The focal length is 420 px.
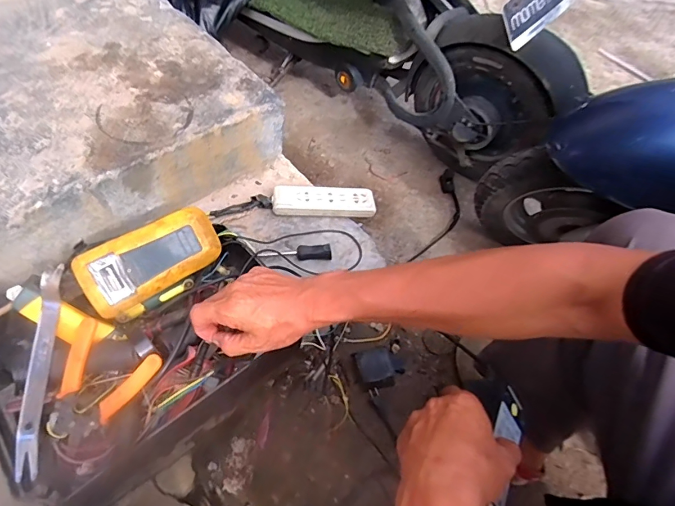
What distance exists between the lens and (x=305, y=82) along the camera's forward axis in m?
1.394

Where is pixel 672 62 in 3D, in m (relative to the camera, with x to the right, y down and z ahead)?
(1.329, -0.765, 1.813)

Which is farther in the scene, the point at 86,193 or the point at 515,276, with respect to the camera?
the point at 86,193

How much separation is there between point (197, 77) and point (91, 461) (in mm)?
613

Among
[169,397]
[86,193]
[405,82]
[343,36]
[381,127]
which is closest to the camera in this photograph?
[169,397]

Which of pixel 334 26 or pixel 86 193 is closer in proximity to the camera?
pixel 86 193

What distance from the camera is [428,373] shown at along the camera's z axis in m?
0.883

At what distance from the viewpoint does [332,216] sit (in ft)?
2.438

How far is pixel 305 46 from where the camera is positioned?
1.205 m

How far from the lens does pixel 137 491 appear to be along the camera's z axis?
1.888 feet

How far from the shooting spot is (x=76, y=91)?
0.653 m

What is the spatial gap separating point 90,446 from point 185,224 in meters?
0.278

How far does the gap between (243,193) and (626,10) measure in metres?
2.136

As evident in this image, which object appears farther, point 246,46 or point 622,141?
point 246,46

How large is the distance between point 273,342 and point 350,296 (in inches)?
3.83

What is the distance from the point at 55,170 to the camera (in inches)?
21.94

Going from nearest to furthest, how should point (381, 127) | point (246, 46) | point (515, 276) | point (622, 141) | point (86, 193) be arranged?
point (515, 276)
point (86, 193)
point (622, 141)
point (381, 127)
point (246, 46)

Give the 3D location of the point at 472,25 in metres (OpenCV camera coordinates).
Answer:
(0.297, -0.509, 0.968)

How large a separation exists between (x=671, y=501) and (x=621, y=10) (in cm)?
223.8

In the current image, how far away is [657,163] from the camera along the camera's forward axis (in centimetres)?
65.4

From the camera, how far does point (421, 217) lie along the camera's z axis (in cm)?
112.1

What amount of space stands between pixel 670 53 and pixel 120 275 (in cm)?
226.1

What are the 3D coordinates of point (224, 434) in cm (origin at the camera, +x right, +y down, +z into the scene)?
(-20.1, 32.2, 72.4)
